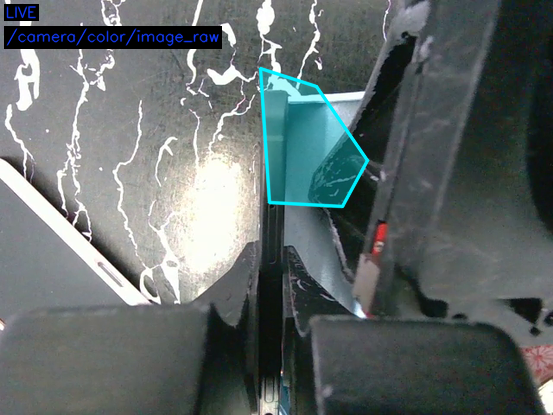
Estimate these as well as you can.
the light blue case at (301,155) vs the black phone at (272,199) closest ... the black phone
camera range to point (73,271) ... 7.3 inches
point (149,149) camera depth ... 7.2 inches
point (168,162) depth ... 7.2 inches
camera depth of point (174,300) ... 7.8 inches
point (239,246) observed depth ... 7.4 inches
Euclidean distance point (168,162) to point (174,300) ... 3.2 inches
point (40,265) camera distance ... 7.4 inches
